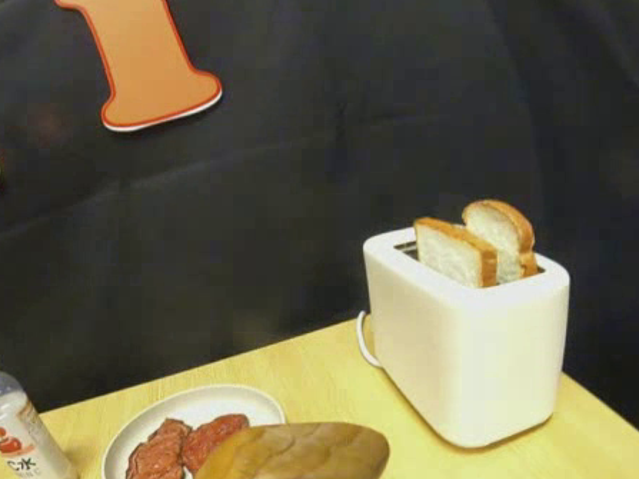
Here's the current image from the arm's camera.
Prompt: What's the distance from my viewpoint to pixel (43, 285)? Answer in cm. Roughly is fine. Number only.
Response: 57

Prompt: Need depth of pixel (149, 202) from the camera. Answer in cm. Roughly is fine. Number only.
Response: 60

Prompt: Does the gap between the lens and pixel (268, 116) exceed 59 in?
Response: no

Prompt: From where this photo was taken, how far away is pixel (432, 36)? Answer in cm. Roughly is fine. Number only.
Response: 68

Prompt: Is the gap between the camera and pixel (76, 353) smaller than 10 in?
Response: no

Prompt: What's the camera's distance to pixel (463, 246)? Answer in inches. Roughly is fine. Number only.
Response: 14

